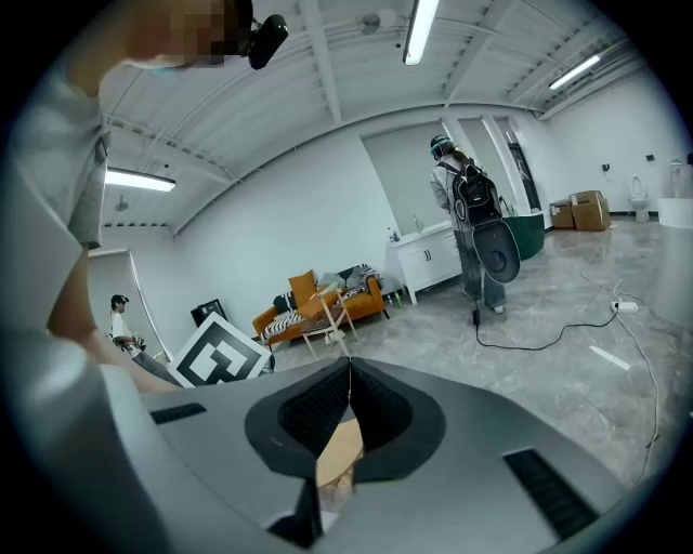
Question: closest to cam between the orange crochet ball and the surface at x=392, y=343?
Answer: There isn't an orange crochet ball in this view.

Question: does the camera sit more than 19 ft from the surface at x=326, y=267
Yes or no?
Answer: no

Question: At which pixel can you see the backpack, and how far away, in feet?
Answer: x=471, y=218, 3.4 ft

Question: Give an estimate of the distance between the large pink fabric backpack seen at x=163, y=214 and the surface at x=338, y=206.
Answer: I can't spot any large pink fabric backpack.

